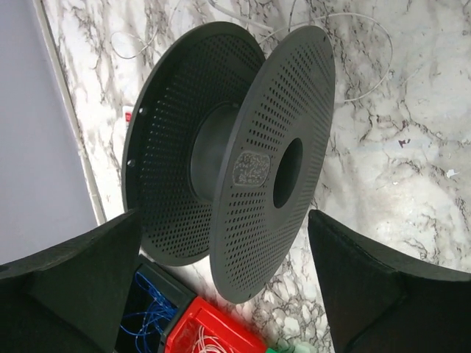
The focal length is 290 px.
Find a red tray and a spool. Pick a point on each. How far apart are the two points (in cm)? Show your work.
Red tray: pixel (200, 314), depth ≈ 41.0 cm
Spool: pixel (208, 121), depth ≈ 20.9 cm
Difference across the image ≈ 23.6 cm
Depth difference = 41.0 − 20.9 = 20.1 cm
Total distance = √(difference across the image² + depth difference²) = √(23.6² + 20.1²) = 31.0 cm
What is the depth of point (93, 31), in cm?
43.2
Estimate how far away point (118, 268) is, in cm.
11.6
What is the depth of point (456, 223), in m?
0.26
